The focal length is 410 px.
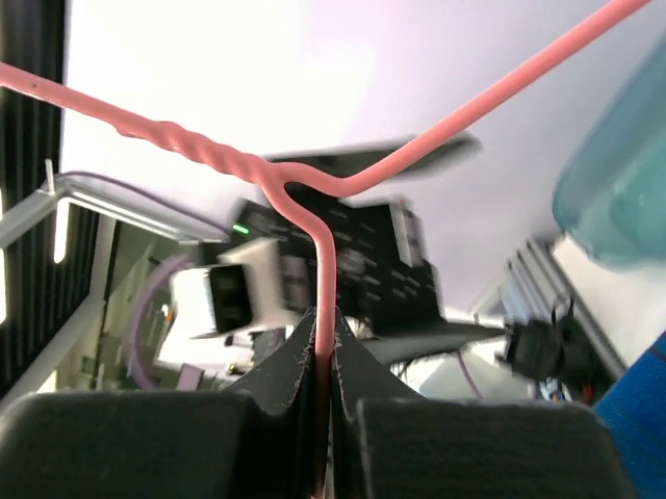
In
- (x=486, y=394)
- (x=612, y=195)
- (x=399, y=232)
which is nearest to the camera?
(x=399, y=232)

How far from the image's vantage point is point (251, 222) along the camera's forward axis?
314mm

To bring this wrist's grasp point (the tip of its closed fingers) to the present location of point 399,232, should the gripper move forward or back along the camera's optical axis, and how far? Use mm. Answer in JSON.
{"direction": "forward", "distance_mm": 126}

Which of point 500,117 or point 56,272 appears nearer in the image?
point 500,117

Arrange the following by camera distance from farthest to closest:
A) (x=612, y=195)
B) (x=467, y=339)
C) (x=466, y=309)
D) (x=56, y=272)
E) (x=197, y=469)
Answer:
(x=56, y=272)
(x=466, y=309)
(x=612, y=195)
(x=467, y=339)
(x=197, y=469)

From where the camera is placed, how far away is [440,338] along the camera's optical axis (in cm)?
20.9

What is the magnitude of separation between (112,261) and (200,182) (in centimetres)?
417.0

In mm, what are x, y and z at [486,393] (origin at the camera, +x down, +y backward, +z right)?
(277, -799, 303)

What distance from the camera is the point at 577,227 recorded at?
655 mm

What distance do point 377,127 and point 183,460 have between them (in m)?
0.739

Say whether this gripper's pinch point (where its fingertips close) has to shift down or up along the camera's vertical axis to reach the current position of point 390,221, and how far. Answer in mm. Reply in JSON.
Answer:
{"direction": "up", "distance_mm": 41}

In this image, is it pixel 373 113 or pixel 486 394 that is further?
pixel 486 394

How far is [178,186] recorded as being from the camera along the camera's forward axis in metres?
0.820

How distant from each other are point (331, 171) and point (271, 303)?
9.0 centimetres

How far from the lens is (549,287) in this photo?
2.419 ft

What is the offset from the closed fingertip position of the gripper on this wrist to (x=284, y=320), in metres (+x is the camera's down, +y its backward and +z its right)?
(0.022, -0.107, -0.027)

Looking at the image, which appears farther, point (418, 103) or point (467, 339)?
point (418, 103)

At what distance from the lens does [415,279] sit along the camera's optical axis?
267 millimetres

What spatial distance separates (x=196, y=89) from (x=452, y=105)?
444 mm

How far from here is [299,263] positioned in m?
0.260

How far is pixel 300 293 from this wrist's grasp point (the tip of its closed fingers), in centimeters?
11.0

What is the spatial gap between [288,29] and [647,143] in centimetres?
59.7

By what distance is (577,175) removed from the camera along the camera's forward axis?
0.678 metres

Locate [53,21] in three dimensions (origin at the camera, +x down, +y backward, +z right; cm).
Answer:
(-139.1, -241.8, -167.4)

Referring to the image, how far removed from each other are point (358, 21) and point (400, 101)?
142 mm

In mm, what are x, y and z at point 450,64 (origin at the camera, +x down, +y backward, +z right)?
(-305, -656, 190)

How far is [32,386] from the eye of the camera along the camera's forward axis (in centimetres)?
364.8
